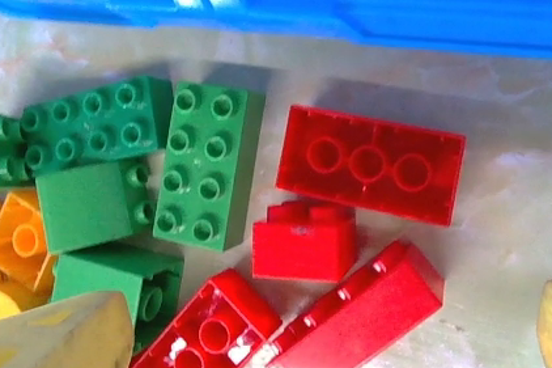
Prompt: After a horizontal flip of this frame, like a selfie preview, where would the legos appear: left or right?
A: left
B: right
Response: A

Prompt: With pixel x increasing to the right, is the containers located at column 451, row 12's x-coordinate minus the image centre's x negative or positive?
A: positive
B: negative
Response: A

